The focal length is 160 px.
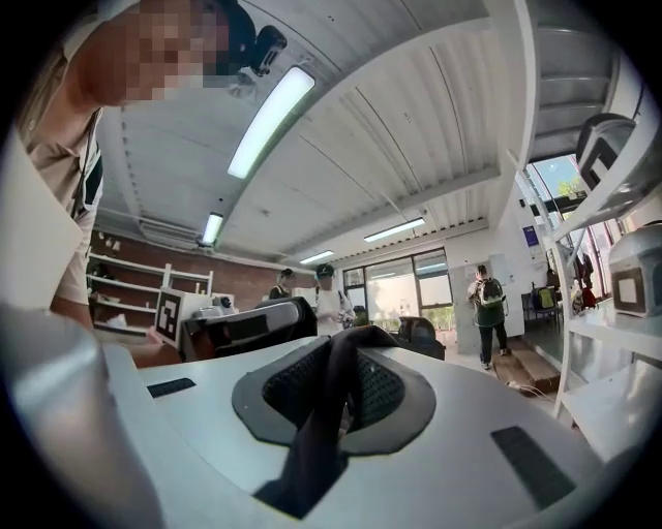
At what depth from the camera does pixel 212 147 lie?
4.282 ft

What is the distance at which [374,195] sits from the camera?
247.8 cm

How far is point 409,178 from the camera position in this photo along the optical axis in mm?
2046

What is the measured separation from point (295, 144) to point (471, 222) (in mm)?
4170

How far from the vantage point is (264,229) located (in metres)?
3.382

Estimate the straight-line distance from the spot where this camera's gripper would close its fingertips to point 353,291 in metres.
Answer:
5.199

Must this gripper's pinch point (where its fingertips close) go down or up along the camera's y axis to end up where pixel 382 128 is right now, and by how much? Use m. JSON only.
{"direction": "up", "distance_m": 1.482}

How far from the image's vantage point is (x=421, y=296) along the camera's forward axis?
4.020 meters

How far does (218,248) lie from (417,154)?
4.959 meters

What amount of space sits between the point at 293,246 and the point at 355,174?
2953 mm

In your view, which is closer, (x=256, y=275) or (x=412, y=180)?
(x=412, y=180)

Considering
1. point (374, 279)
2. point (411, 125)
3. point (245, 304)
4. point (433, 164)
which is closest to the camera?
point (411, 125)

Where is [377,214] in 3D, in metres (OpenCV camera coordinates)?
(0.745, -0.897, 2.827)

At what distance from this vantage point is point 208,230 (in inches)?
93.62

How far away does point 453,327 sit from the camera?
128.52 inches

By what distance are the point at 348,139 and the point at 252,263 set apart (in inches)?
170.97

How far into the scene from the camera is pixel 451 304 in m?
3.437

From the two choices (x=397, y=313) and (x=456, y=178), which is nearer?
(x=456, y=178)

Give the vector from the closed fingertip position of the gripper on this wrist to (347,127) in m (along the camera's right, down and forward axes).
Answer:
(0.107, -1.470, 1.236)

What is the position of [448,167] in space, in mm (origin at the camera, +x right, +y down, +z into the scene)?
(1596, -1356, 1765)

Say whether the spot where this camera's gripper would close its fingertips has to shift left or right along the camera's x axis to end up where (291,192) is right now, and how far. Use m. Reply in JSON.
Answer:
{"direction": "left", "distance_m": 0.732}

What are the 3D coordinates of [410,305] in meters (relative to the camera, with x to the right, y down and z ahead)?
(2.031, 1.221, 4.054)

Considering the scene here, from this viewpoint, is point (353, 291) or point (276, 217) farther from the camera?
point (353, 291)

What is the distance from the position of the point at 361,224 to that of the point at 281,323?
3.047 metres

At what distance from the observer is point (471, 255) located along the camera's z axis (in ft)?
10.147

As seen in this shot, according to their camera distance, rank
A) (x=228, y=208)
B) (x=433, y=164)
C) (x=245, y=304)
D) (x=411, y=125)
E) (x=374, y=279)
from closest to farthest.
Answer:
(x=411, y=125)
(x=433, y=164)
(x=228, y=208)
(x=245, y=304)
(x=374, y=279)

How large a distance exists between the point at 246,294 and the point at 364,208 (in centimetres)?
400.3
